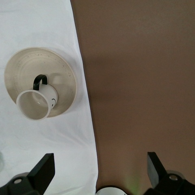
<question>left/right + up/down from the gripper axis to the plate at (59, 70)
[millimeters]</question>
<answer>148 left / 106 up</answer>
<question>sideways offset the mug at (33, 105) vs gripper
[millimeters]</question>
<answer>245 left</answer>
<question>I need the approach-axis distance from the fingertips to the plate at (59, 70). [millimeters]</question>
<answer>340</answer>
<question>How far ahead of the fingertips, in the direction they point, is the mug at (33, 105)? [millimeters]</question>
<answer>358</answer>
